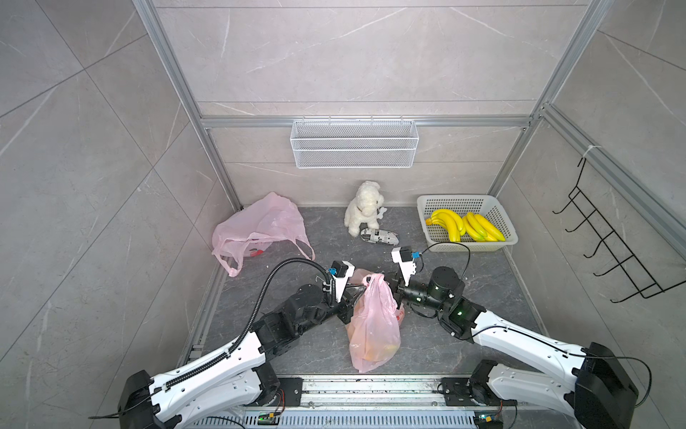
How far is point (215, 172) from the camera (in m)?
1.083
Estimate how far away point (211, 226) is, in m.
1.042
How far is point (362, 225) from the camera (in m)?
1.140
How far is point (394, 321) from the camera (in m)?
0.697
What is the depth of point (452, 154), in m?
1.068
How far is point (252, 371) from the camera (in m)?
0.645
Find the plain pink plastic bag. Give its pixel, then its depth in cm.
(249, 229), 102.5 cm
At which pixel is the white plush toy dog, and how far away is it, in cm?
(363, 208), 99.4 cm
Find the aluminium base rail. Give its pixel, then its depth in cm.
(292, 399), 74.0 cm
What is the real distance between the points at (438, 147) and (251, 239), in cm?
81.3
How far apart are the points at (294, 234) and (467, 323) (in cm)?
71.2
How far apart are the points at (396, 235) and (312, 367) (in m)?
0.579
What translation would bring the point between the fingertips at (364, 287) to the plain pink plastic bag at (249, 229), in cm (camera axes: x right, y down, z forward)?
-43.6, -15.2, 32.9
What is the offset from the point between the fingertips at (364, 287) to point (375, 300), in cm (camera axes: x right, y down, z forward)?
2.4, 2.7, -3.4
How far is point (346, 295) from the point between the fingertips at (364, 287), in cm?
9.2
